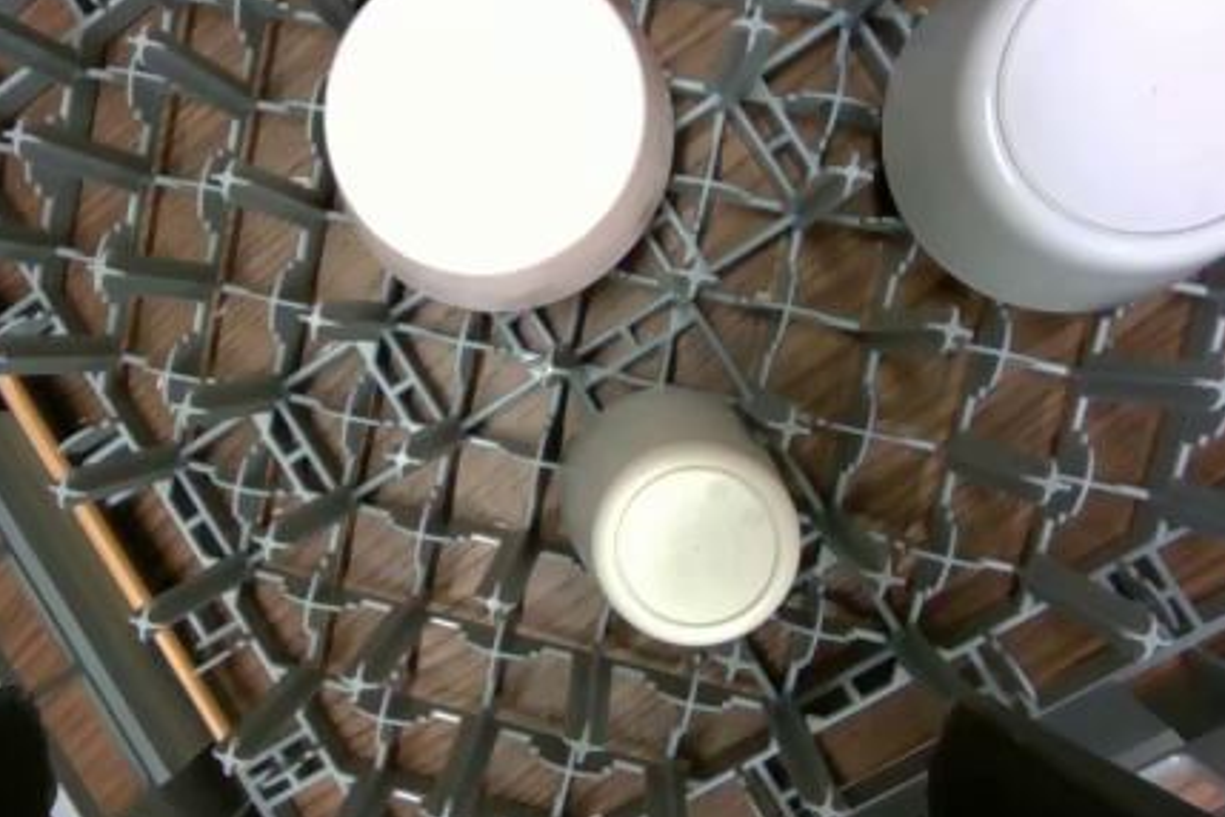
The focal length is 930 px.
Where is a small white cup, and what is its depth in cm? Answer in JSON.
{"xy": [681, 535], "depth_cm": 25.4}
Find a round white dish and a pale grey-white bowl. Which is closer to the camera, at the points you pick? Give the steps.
Round white dish: at (495, 124), depth ≈ 27.7 cm
Pale grey-white bowl: at (1126, 104), depth ≈ 24.6 cm
Compare the depths: 24.6 < 27.7
Answer: pale grey-white bowl
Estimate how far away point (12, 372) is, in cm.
35.4
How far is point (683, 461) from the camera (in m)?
0.252
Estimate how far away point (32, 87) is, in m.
0.382
